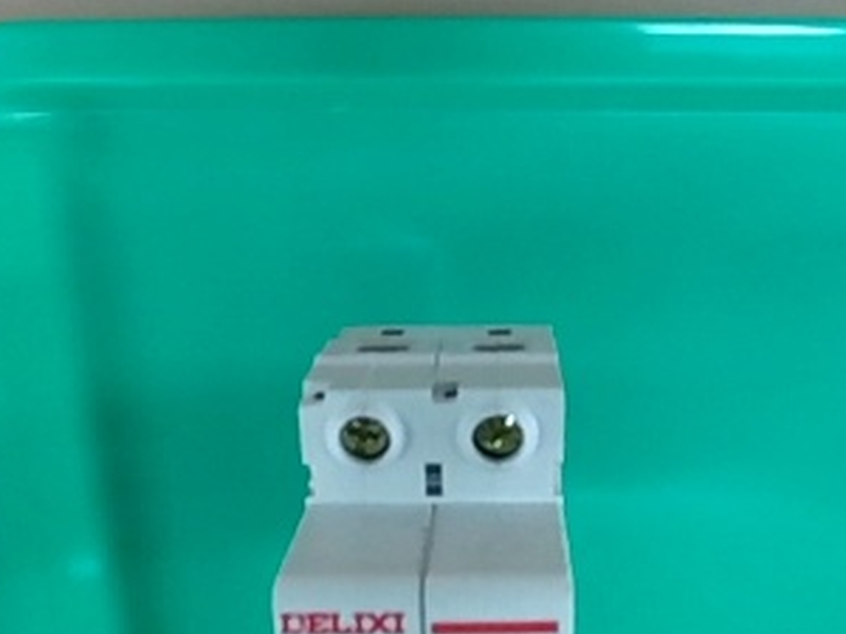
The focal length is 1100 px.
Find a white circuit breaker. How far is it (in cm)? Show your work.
Pixel: (424, 584)
Edges: (274, 595), (570, 602)
Size in the image = sqrt((570 - 274)^2 + (602 - 595)^2) = 296 px
Physical size: about 3.6 cm
Depth = focal length * physical size / size in the image = 1100 * 3.6 / 296 = 13.4 cm
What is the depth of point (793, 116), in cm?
26.7
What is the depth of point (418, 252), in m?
0.28
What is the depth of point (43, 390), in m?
0.29
